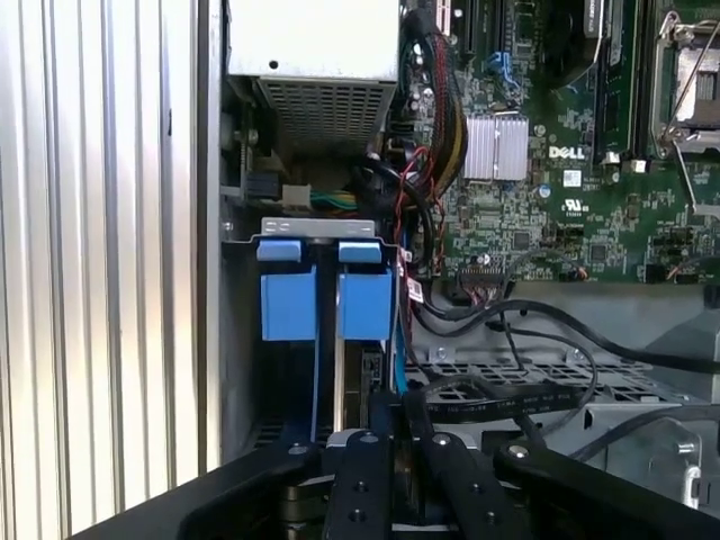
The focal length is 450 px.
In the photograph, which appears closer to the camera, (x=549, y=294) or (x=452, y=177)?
(x=452, y=177)

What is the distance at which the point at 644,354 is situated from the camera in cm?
29.3

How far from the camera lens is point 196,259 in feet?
1.079

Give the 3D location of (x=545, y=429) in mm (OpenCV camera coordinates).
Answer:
(104, 85, 247)

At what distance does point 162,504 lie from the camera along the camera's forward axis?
0.265ft

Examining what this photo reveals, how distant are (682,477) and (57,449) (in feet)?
1.281

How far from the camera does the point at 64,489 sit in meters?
0.329

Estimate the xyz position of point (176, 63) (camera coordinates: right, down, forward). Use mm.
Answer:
(-132, -154, 319)

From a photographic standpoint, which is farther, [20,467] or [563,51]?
[20,467]

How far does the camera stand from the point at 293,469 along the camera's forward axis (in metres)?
0.096

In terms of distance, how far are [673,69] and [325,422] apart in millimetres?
342

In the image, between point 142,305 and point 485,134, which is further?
point 142,305

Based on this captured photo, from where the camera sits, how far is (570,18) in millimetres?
256

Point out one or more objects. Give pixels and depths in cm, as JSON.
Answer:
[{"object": "blue rails", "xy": [326, 298], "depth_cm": 18.9}]

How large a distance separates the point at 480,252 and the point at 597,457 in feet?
0.478

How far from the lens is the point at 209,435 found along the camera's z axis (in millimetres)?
168

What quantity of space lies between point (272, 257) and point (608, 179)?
26.7 cm

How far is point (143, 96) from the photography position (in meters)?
0.319
